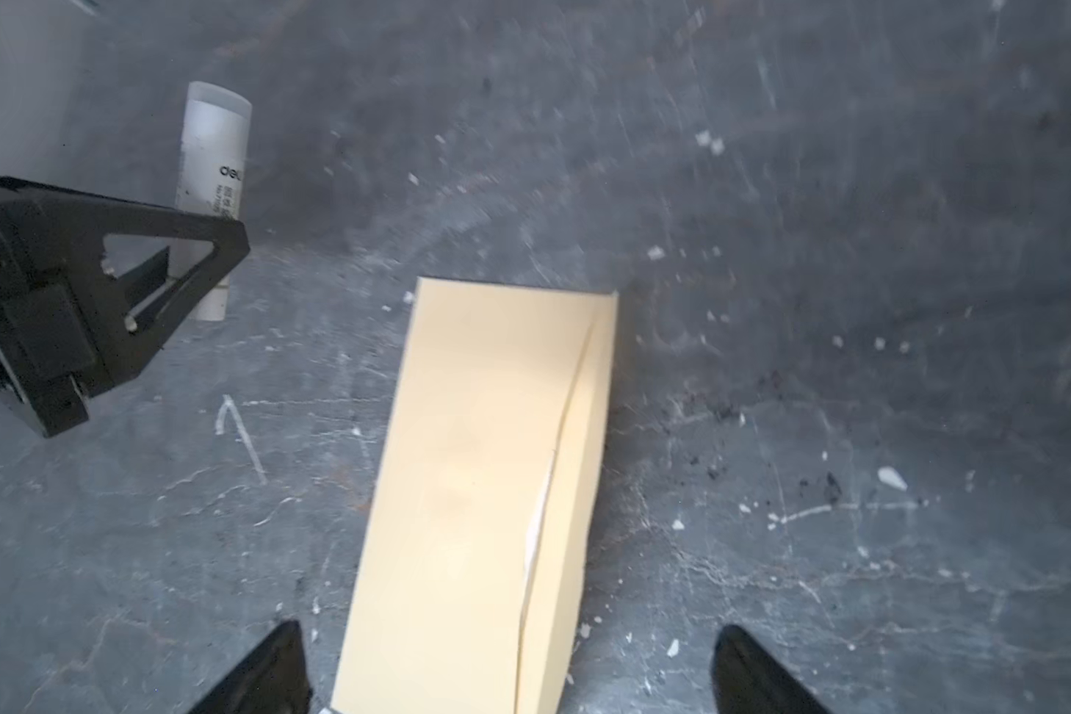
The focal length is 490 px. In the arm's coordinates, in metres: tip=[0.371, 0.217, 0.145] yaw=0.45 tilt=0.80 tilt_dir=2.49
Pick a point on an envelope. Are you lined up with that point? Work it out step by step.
Envelope: at (465, 603)
Where the gripper would land, going straight down: (633, 556)
Error right in the image ≈ -0.082 m
Error up in the image ≈ -0.024 m
Image right, in the arm's axes = (cos(yaw), sin(yaw)) = (cos(0.45), sin(0.45)) = (0.900, 0.435)
Image up, in the arm's axes = (-sin(yaw), cos(yaw)) = (-0.435, 0.900)
Move = error right × image right + error up × image up = -0.082 × (0.900, 0.435) + (-0.024) × (-0.435, 0.900) = (-0.063, -0.057) m
Goal = tip + move = (0.371, 0.217) + (-0.063, -0.057) = (0.308, 0.160) m
Length of the move = √((-0.063)² + (-0.057)²) = 0.085 m
Lined up (within 0.02 m)? 0.085 ≥ 0.02, so no
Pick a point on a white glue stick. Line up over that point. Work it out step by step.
White glue stick: at (215, 110)
Where the gripper would land, going straight down: (633, 556)
Error right in the image ≈ -0.155 m
Error up in the image ≈ 0.181 m
Image right, in the arm's axes = (cos(yaw), sin(yaw)) = (cos(0.45), sin(0.45)) = (0.900, 0.435)
Image up, in the arm's axes = (-sin(yaw), cos(yaw)) = (-0.435, 0.900)
Move = error right × image right + error up × image up = -0.155 × (0.900, 0.435) + 0.181 × (-0.435, 0.900) = (-0.218, 0.095) m
Goal = tip + move = (0.371, 0.217) + (-0.218, 0.095) = (0.153, 0.312) m
Length of the move = √((-0.218)² + 0.095²) = 0.238 m
Lined up to begin with (within 0.02 m)? 0.238 ≥ 0.02, so no
